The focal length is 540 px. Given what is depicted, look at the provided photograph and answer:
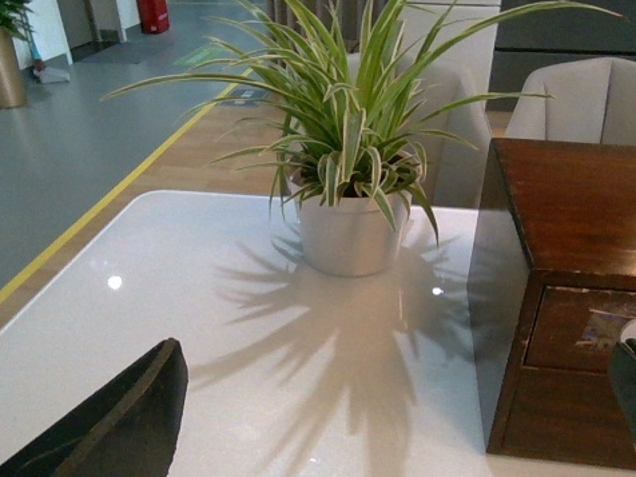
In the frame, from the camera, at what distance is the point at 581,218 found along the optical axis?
424 mm

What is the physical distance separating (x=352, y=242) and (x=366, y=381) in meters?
0.195

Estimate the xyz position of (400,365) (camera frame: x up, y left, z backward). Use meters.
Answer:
(-0.140, -0.091, -0.582)

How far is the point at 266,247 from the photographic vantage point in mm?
799

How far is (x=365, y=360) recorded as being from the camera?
591mm

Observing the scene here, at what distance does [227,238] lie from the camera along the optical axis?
0.823 meters

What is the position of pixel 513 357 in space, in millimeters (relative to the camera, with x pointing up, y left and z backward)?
(-92, -151, -402)

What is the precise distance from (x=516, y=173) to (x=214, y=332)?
38.3 cm

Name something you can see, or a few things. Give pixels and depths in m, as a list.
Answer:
- drawer (585, 326): 0.375 m

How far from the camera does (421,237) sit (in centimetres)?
81.8

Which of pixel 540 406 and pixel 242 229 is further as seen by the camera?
pixel 242 229

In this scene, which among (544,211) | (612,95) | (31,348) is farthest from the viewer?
(612,95)

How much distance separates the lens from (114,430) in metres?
0.076

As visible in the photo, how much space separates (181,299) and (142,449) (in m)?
0.630

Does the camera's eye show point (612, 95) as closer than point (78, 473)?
No

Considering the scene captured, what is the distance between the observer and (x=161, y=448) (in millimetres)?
91

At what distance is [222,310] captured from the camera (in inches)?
26.53

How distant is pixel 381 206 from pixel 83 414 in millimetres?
512
